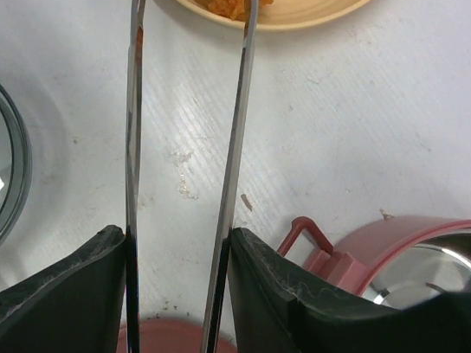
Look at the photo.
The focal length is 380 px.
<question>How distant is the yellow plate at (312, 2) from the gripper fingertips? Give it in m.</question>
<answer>The yellow plate at (312, 2) is 0.19 m away.</answer>
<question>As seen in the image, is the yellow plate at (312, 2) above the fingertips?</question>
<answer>Yes.</answer>
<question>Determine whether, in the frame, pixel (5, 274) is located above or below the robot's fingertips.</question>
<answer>In the frame, pixel (5, 274) is below the robot's fingertips.</answer>
